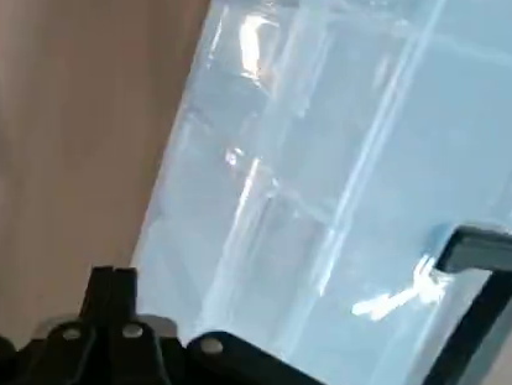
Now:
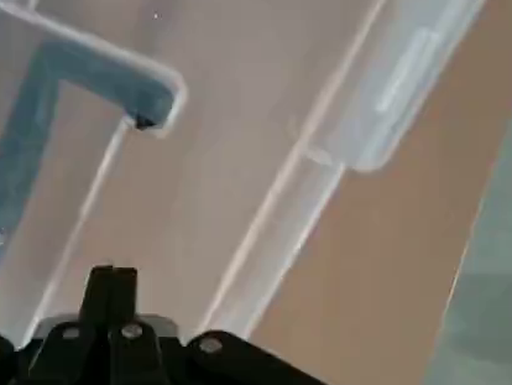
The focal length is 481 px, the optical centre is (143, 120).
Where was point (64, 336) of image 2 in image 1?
on the gripper
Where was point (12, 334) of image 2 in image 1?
[339, 380]
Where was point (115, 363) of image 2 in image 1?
on the gripper
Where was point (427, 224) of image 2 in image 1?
out of view
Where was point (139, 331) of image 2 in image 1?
on the gripper
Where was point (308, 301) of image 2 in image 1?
out of view
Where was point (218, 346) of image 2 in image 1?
on the gripper
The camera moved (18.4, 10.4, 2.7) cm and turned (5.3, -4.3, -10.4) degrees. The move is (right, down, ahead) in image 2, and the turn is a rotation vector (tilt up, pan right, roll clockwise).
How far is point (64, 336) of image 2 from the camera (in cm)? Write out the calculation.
In image 1: it moves with the camera, so can't triangulate
Estimated depth: about 10.7 cm
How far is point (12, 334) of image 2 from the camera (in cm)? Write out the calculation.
In image 1: (339, 380)
Lens distortion: small
With the camera's turn undone = (339, 380) rotated by (-5.3, 4.3, 10.4) degrees = (336, 489)
Shift in x = 336 - 12 = 324 px
Pixels from centre = 336 - 143 = 193 px
Depth = (focal length * move right - pixels from centre * move ahead) / shift = (481 * 18.4 - 193 * 2.7) / 324 = (8850.4 - 521.1) / 324 = 8329.3 / 324 = 25.7 cm
